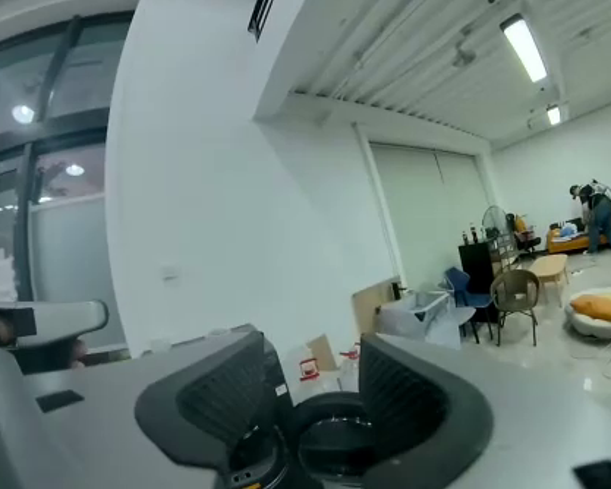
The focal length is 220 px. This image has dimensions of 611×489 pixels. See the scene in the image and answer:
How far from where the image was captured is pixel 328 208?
1.851 metres

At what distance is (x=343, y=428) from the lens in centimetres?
56.0

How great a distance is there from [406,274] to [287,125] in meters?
1.978

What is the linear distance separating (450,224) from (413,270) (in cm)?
118.9

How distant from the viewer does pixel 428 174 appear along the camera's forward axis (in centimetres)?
285.8

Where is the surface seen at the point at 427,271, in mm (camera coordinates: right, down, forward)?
(1490, 354, 2511)

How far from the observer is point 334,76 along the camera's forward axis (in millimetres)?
1599

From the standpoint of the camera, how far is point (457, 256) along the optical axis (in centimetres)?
288.3

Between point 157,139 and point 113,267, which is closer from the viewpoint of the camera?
point 113,267

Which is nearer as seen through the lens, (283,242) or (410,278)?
(283,242)

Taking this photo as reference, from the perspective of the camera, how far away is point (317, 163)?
1.861m

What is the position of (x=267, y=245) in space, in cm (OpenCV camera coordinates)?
(-27.5, 0.7, 158.8)

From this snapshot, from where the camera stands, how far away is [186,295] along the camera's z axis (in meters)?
1.326

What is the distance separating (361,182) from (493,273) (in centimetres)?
187.0

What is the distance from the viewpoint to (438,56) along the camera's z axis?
1.374 metres

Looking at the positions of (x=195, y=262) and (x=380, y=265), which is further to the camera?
(x=380, y=265)

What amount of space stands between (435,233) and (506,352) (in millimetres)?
1663

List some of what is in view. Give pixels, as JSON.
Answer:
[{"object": "door", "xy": [328, 431]}]
